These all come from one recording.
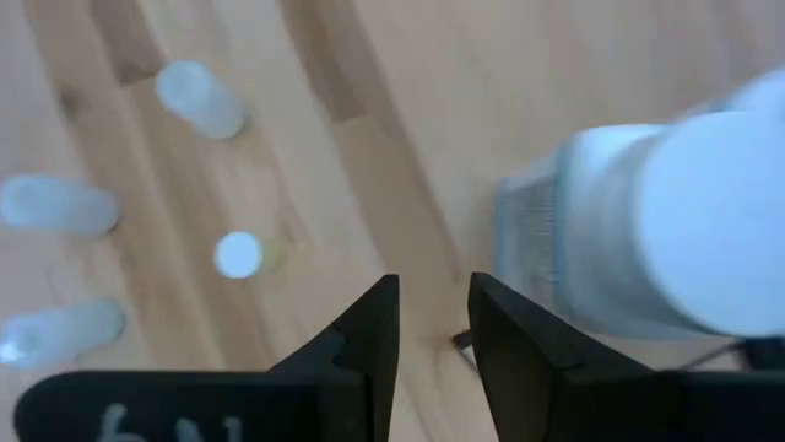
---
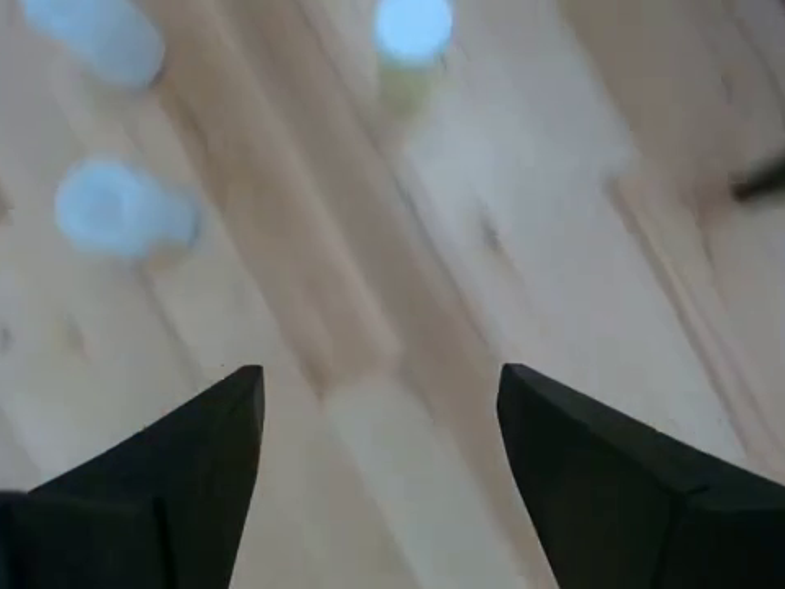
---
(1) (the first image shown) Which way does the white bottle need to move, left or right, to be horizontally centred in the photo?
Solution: Right.
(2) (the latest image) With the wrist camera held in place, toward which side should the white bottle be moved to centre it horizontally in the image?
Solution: Right.
